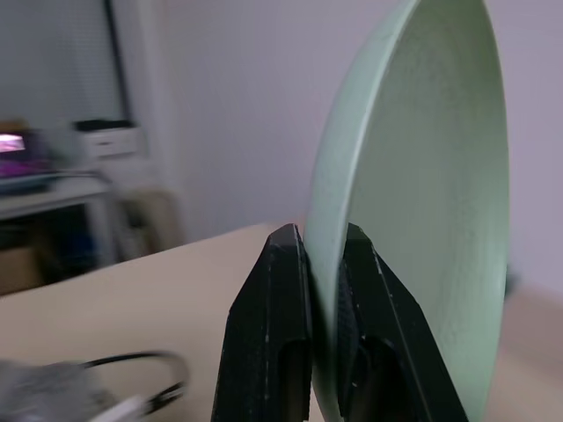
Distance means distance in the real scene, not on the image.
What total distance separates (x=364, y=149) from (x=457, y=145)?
0.424 feet

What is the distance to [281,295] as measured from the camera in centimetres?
6.2

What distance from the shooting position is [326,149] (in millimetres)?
72

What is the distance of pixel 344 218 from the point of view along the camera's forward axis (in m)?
0.067

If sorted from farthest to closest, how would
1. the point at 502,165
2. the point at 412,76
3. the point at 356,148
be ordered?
the point at 502,165, the point at 412,76, the point at 356,148

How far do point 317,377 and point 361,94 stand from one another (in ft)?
0.190

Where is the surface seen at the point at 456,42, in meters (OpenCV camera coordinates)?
(0.071, -0.066, 0.135)

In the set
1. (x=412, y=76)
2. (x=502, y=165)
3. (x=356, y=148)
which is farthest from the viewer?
(x=502, y=165)

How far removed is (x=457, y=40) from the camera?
0.441 ft

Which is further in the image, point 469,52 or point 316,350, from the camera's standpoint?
point 469,52

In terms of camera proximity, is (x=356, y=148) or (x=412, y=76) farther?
(x=412, y=76)

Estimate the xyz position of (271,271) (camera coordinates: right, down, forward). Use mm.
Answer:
(-1, 12, 67)

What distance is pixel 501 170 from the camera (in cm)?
18.0

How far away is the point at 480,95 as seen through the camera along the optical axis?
0.527 ft

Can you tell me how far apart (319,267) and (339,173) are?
19mm

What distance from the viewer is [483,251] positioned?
190 mm

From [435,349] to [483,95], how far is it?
14.5 centimetres

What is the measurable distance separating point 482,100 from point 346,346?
0.503ft

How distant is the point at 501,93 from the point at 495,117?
0.012 m

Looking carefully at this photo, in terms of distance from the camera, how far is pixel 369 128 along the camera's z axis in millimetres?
65

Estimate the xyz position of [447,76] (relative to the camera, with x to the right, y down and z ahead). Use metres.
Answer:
(0.071, -0.056, 0.143)

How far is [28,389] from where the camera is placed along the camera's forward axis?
10.22 inches

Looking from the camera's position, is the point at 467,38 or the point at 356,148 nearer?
the point at 356,148
